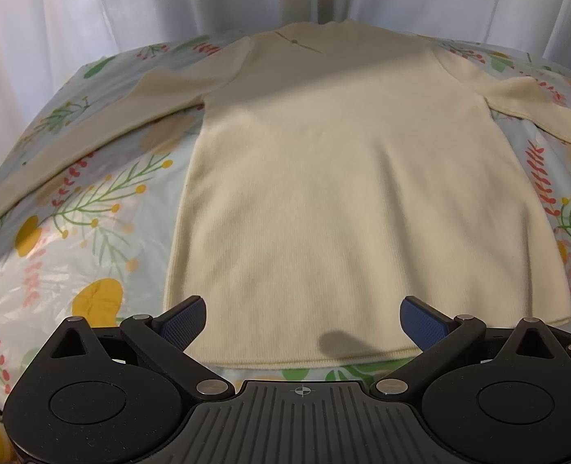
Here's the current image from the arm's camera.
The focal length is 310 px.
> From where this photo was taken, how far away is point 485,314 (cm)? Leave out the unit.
19.6
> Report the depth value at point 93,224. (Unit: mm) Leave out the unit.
290
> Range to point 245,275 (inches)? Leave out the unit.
9.6
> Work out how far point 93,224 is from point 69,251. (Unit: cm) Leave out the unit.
4.2
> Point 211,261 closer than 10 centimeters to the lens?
Nope
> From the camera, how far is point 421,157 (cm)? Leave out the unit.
29.4
